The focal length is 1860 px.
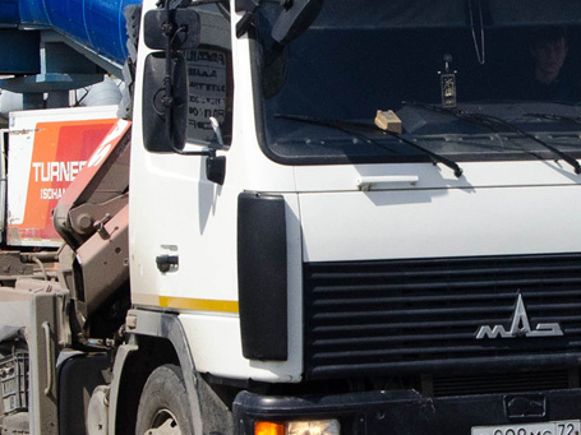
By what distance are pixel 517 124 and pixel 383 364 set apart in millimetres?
1128

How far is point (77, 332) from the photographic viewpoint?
8.85 m

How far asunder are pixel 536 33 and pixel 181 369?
200cm

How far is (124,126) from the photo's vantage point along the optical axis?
8.89 m

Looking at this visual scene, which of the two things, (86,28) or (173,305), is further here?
(86,28)

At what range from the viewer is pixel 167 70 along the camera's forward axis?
757cm

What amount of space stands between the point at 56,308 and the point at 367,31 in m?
2.44

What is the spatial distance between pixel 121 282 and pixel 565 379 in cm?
225

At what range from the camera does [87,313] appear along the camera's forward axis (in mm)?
8706

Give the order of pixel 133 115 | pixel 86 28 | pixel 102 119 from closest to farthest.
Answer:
pixel 133 115, pixel 102 119, pixel 86 28

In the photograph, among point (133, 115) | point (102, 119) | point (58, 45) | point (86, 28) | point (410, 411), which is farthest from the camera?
point (58, 45)

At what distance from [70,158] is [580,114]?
21.2 feet

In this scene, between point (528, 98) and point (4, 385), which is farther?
point (4, 385)

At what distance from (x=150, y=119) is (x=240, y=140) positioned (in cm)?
87

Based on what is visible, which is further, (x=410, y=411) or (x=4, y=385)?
(x=4, y=385)

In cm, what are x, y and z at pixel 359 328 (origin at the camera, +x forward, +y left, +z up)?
(710, -26, -42)

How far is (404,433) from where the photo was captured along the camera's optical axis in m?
7.10

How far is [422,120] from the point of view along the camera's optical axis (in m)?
7.32

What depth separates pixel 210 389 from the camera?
7458 mm

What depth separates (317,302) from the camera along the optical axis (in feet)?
23.2

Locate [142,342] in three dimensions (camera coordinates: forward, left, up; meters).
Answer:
(8.14, 0.64, -0.54)

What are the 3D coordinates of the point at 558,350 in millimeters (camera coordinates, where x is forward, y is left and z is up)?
(7269, -1051, -521)

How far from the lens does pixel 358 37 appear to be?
24.1 feet
